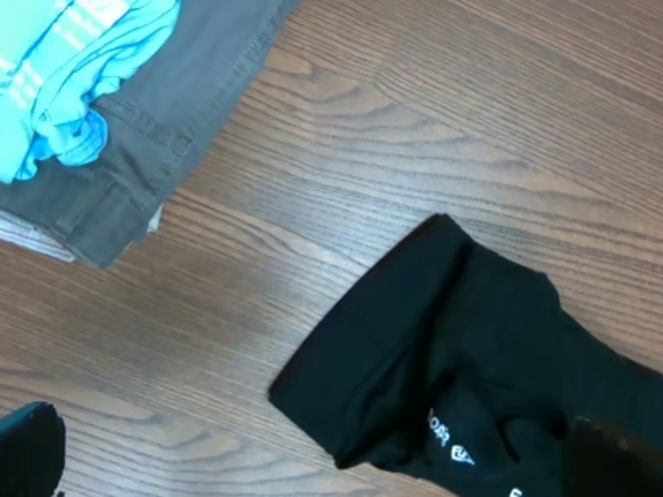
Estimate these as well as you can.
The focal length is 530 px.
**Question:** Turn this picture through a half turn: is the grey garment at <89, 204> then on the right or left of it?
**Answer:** right

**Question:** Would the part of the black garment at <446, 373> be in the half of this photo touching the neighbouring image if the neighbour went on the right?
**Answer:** yes

